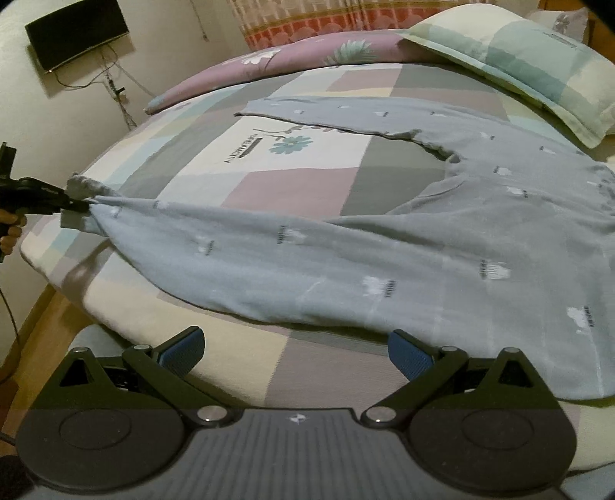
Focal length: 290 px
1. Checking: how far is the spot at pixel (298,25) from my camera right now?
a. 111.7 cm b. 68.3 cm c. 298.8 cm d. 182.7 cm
d
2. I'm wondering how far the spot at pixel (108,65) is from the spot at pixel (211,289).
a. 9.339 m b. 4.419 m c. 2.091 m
c
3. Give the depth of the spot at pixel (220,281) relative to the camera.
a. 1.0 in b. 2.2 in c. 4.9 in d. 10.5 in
d
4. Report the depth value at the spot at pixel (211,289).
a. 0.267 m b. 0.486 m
a
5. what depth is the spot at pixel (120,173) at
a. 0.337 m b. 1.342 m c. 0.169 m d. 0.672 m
d
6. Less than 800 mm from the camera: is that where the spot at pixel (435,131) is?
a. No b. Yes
b
